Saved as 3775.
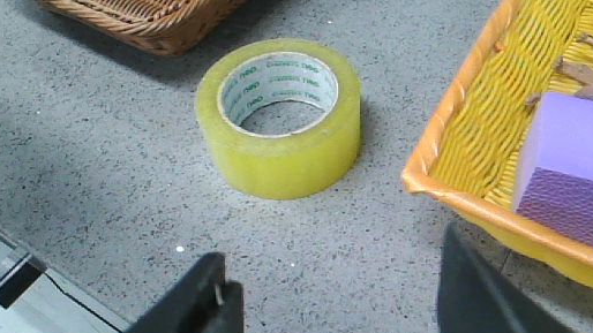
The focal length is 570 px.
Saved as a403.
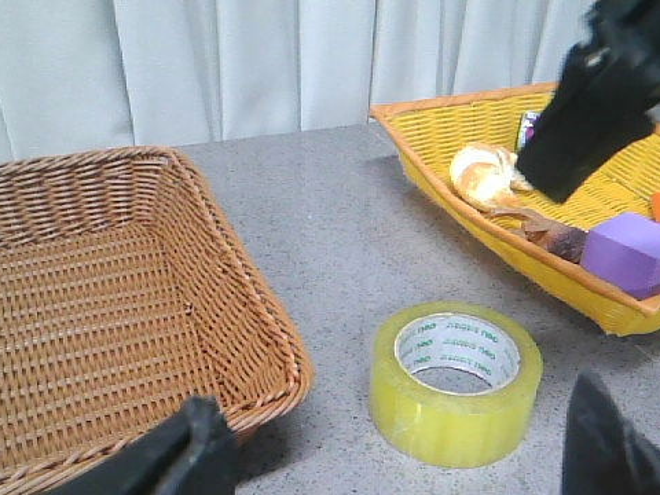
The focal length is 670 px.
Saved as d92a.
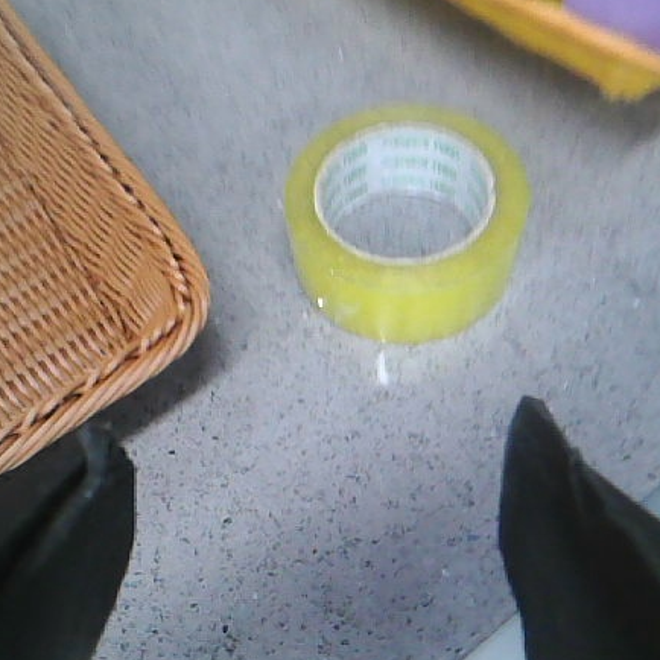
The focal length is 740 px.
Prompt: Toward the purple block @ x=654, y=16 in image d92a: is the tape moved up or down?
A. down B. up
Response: B. up

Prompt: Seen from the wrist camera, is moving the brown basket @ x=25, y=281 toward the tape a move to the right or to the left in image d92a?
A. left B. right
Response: B. right

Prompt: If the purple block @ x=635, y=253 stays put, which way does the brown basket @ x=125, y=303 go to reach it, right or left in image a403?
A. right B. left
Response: A. right

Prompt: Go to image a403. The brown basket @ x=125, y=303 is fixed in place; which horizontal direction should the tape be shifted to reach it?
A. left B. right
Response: A. left

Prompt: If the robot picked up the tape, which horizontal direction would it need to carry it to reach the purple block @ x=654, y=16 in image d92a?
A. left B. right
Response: B. right

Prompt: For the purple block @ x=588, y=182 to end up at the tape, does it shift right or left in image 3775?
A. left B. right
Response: A. left

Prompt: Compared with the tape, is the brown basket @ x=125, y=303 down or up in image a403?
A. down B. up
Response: B. up

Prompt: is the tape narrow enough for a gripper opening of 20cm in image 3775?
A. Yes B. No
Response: A. Yes

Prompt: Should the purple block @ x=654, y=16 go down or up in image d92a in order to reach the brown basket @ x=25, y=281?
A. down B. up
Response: A. down

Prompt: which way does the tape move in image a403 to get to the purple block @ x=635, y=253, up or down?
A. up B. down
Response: A. up

